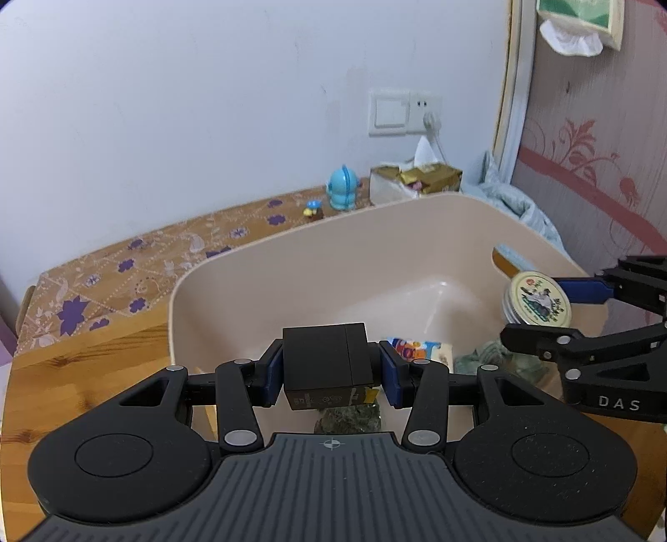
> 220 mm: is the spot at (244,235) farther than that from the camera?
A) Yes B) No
A)
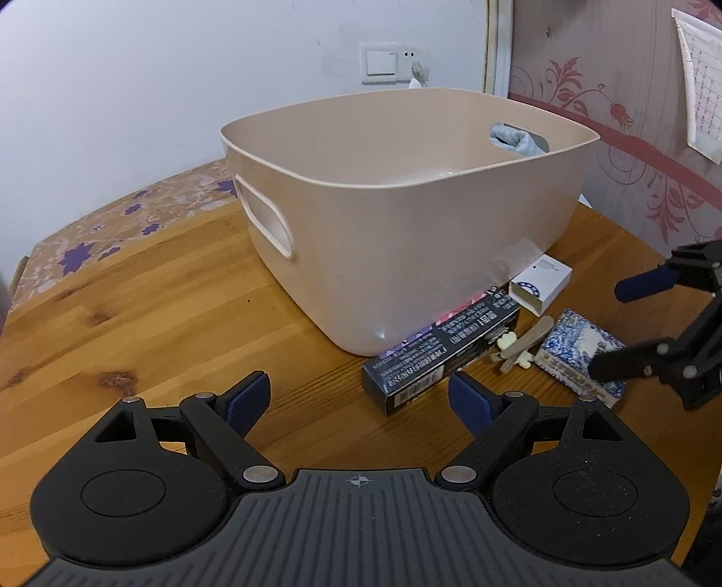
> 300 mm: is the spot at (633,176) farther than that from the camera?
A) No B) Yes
B)
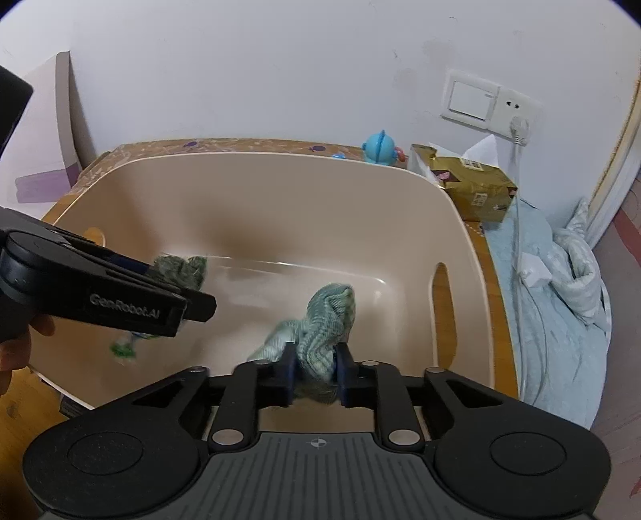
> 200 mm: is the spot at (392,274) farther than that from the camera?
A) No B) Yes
B)
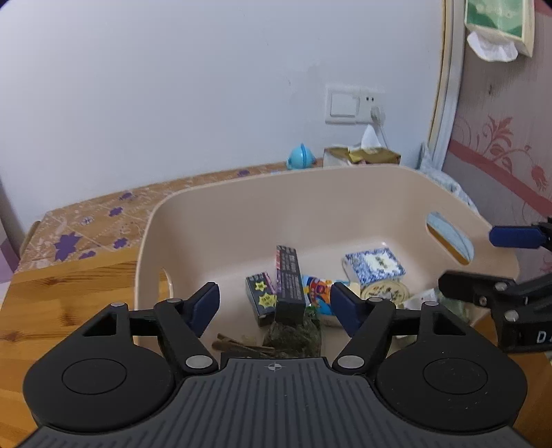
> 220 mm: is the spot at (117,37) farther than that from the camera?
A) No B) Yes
B)
